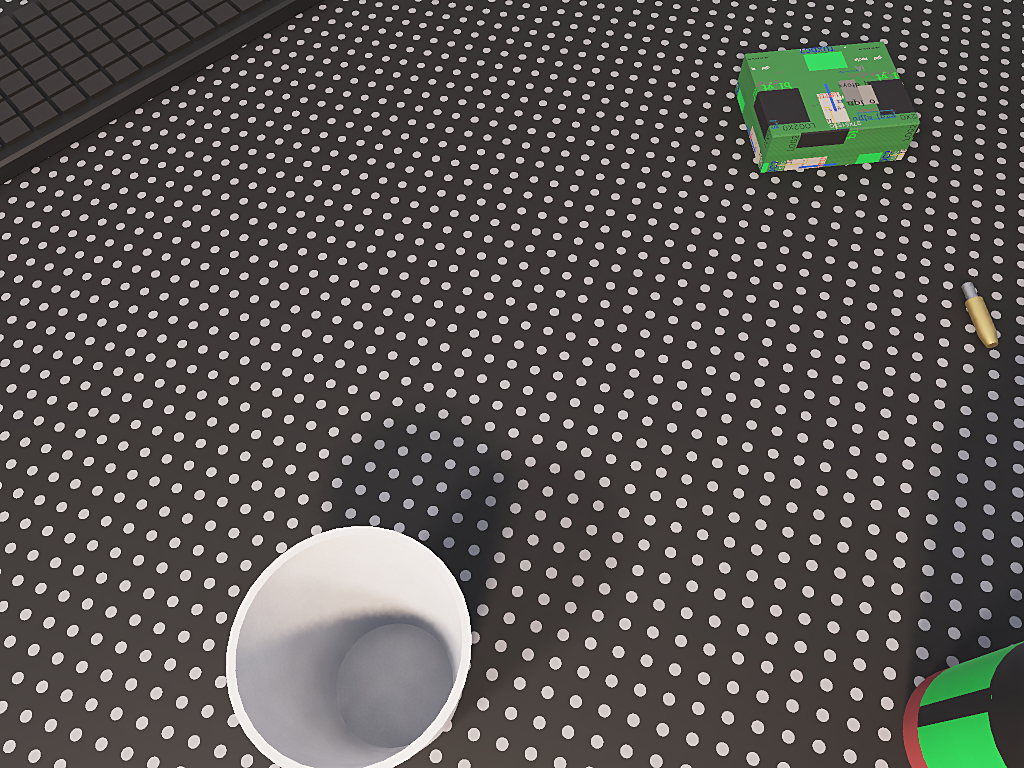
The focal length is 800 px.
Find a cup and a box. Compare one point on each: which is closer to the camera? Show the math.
Cup: at (349, 651), depth ≈ 34.9 cm
Box: at (825, 107), depth ≈ 45.7 cm
Comparison: 34.9 < 45.7
Closer: cup
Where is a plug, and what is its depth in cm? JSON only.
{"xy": [980, 316], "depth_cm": 41.3}
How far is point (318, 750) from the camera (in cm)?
27.6
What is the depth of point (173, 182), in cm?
48.6
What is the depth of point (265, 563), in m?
0.37
